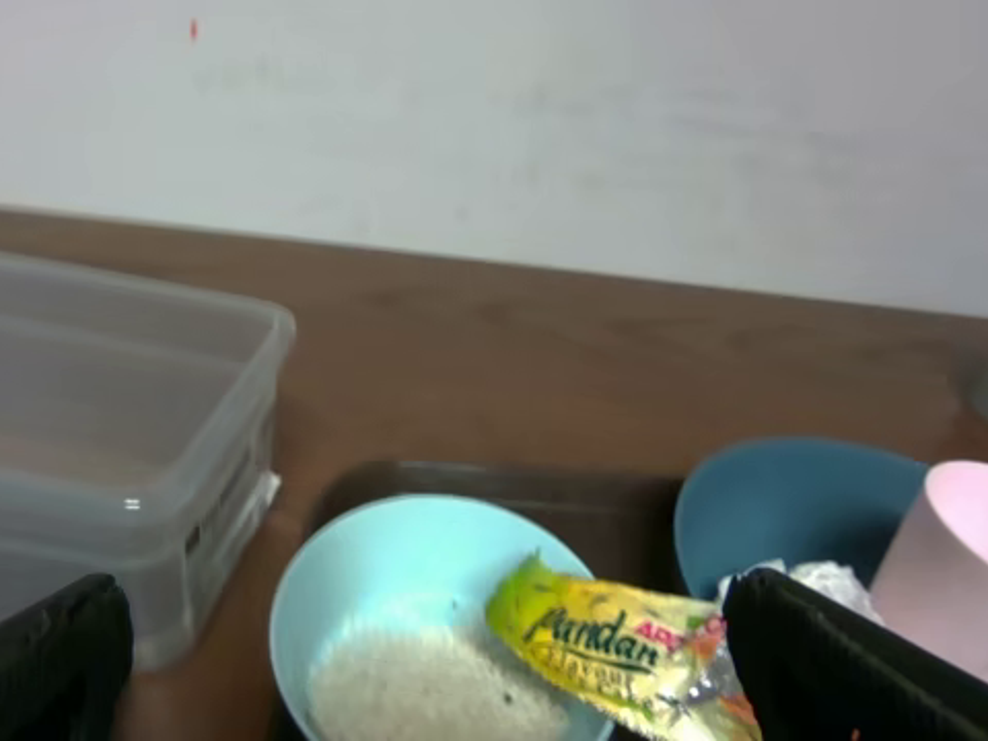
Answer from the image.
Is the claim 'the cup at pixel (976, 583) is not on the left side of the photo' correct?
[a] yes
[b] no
[a]

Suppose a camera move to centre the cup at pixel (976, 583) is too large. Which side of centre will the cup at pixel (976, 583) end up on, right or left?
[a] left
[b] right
[a]

